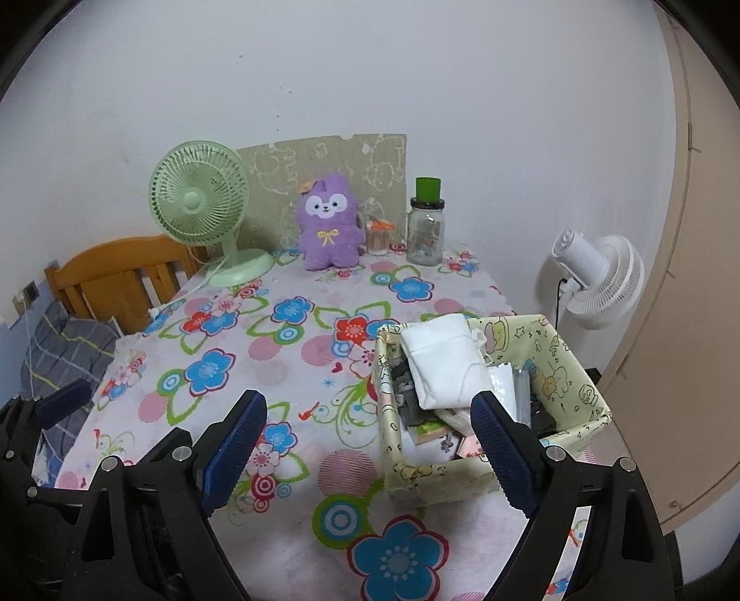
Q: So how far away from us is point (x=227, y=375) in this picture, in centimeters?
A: It's roughly 36.0 cm from the lens.
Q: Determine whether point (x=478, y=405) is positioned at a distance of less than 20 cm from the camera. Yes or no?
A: Yes.
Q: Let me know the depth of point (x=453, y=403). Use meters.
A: The camera is 0.204 m from point (x=453, y=403).
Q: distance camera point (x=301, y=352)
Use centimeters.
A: The camera is 39.6 cm from point (x=301, y=352).
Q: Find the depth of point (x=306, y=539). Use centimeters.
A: Maybe 19.2 cm.
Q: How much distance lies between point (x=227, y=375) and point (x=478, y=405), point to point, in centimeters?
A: Just about 35.3 cm.
